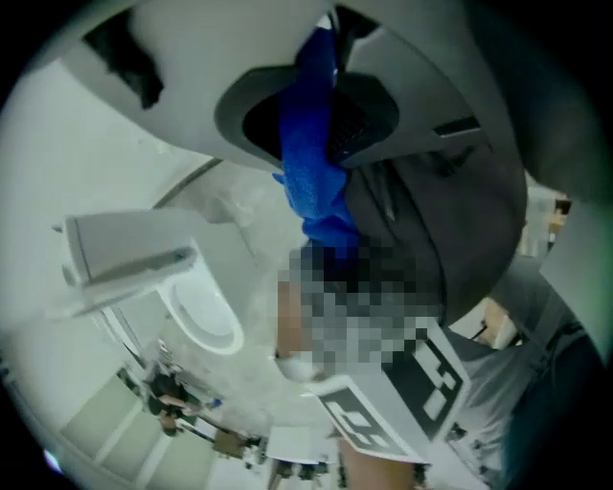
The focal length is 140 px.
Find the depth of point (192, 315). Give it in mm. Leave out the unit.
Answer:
570
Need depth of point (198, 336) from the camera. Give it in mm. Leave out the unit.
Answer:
550
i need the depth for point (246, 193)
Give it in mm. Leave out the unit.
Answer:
790
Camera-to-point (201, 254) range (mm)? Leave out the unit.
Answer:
435
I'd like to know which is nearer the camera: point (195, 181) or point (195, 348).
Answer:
point (195, 181)
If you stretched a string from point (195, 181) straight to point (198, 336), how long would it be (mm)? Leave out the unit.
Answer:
934
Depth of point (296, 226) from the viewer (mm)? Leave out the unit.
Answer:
808
